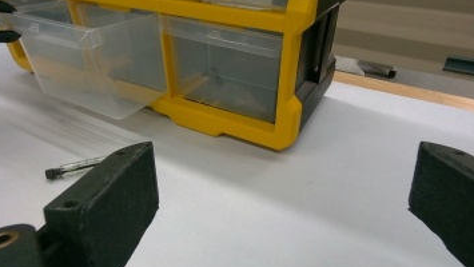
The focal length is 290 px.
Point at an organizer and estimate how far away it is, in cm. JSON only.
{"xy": [203, 47], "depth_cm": 25.7}
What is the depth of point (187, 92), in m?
0.292
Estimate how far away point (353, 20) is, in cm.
129.3
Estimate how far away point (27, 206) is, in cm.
20.5
